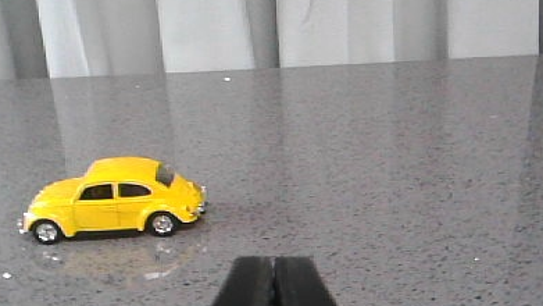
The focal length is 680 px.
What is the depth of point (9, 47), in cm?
79.8
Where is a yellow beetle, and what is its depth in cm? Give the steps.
Position in the image: (124, 192)
Opposite edges: (31, 204), (204, 192)
Size in the image = sqrt((204 - 31)^2 + (204 - 192)^2) = 173 px
True size ≈ 10.4 cm
Depth = focal length * true size / size in the image = 680 * 10.4 / 173 = 40.9 cm
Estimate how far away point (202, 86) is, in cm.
70.8
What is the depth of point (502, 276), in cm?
35.1
